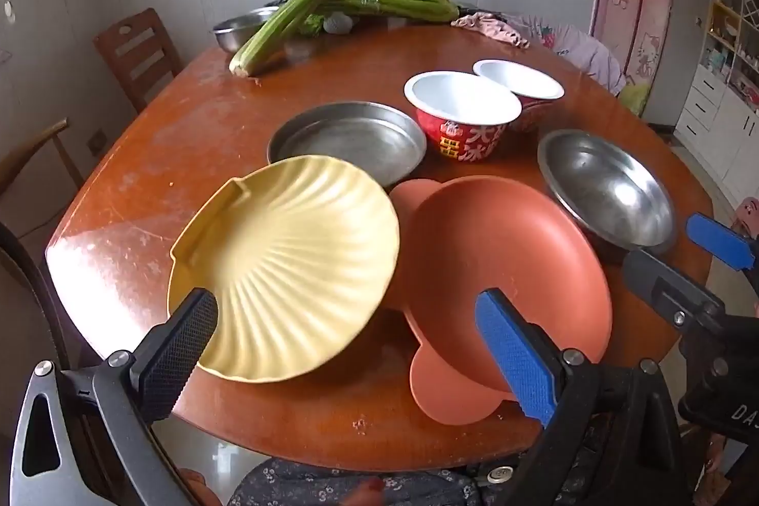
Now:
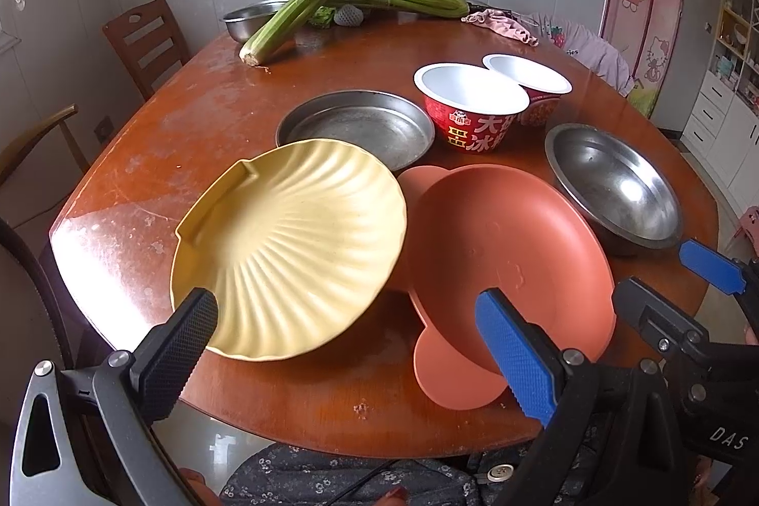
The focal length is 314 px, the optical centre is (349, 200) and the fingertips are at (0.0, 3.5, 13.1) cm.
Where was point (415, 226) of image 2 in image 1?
[409, 241]
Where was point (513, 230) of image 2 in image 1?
[506, 241]
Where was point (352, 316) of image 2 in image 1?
[349, 335]
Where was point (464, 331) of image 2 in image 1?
[459, 346]
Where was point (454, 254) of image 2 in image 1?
[448, 268]
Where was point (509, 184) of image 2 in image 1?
[502, 195]
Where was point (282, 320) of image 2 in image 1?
[279, 341]
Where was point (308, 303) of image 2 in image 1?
[304, 324]
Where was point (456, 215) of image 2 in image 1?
[449, 229]
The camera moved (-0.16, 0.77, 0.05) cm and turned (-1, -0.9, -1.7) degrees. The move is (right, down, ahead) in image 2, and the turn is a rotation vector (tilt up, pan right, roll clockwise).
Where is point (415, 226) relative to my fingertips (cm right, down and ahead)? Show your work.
Same point in image 1: (409, 241)
Lens distortion: too large to triangulate
Depth ≈ 18.0 cm
Right of the camera = (x - centre x) · depth / focal length = (415 - 349) · 18.0 / 314 = 3.8 cm
Down from the camera = (y - centre y) · depth / focal length = (226 - 200) · 18.0 / 314 = 1.5 cm
From the fingertips = (right, down, depth) - fingertips = (3.8, 1.5, 18.0) - (0.0, 3.5, 13.1) = (3.8, -2.0, 4.9) cm
Between the fingers? no
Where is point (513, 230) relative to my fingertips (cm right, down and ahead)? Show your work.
Same point in image 1: (506, 241)
Lens distortion: too large to triangulate
Depth ≈ 19.8 cm
Right of the camera ≈ 11.5 cm
Down from the camera ≈ 2.1 cm
From the fingertips = (right, down, depth) - fingertips = (11.5, 2.1, 19.8) - (0.0, 3.5, 13.1) = (11.5, -1.4, 6.7) cm
Between the fingers? no
